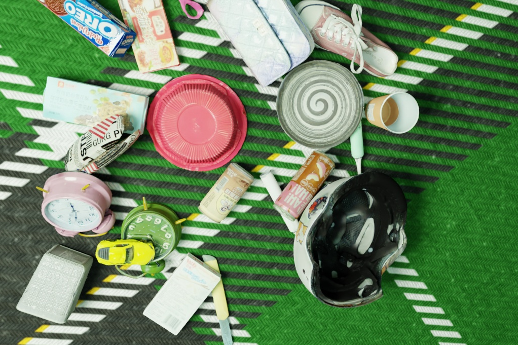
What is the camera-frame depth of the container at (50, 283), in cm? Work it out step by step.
Edge pixels: (69, 248), (41, 318)
True size parallel to the image plane ≈ 14.5 cm
Size in the image = √((69 − 41)² + (318 − 248)²) = 75 px
Focal length ≈ 470 px
Depth = focal length × true size ÷ size in the image = 470 × 14.5 ÷ 75 = 90.9 cm
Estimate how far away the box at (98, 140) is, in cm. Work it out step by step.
Edge pixels: (65, 170), (124, 125)
True size parallel to the image plane ≈ 13.5 cm
Size in the image = √((124 − 65)² + (170 − 125)²) = 74 px
Depth = focal length × true size ÷ size in the image = 470 × 13.5 ÷ 74 = 85.7 cm
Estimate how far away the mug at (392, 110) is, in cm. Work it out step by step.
Edge pixels: (365, 112), (419, 112)
True size parallel to the image plane ≈ 10.9 cm
Size in the image = 419 − 365 = 54 px
Depth = focal length × true size ÷ size in the image = 470 × 10.9 ÷ 54 = 94.9 cm
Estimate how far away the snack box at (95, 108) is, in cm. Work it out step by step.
Edge pixels: (43, 96), (146, 117)
True size parallel to the image plane ≈ 19.5 cm
Size in the image = √((146 − 43)² + (117 − 96)²) = 105 px
Depth = focal length × true size ÷ size in the image = 470 × 19.5 ÷ 105 = 87.3 cm
